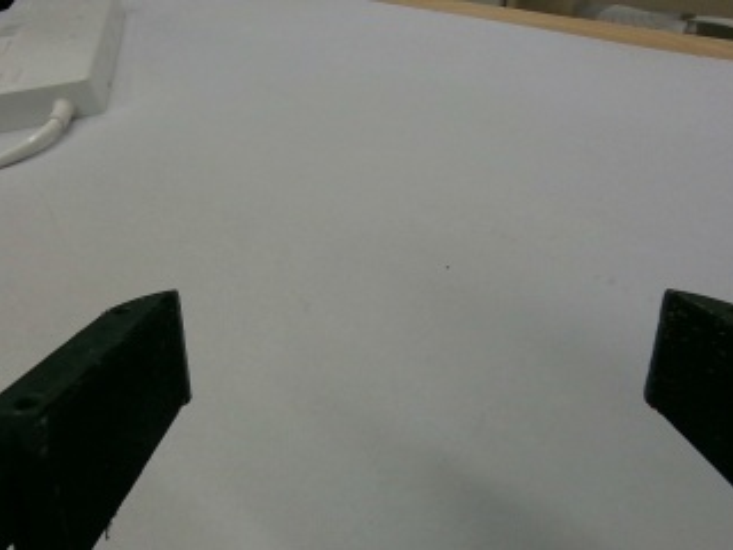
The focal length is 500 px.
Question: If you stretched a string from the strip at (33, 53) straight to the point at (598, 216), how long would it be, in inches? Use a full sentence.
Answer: As the crow flies, the strip at (33, 53) to the point at (598, 216) is 15 inches.

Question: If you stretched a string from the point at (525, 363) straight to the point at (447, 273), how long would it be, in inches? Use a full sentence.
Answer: As the crow flies, the point at (525, 363) to the point at (447, 273) is 2 inches.

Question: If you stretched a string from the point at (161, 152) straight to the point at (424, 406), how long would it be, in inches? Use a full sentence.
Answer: As the crow flies, the point at (161, 152) to the point at (424, 406) is 8 inches.

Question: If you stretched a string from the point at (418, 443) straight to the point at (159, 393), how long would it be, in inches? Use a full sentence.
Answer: As the crow flies, the point at (418, 443) to the point at (159, 393) is 4 inches.

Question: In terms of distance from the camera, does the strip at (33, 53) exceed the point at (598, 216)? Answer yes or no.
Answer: Yes

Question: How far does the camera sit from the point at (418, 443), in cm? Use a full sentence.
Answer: The point at (418, 443) lies at roughly 15 centimeters from the camera.

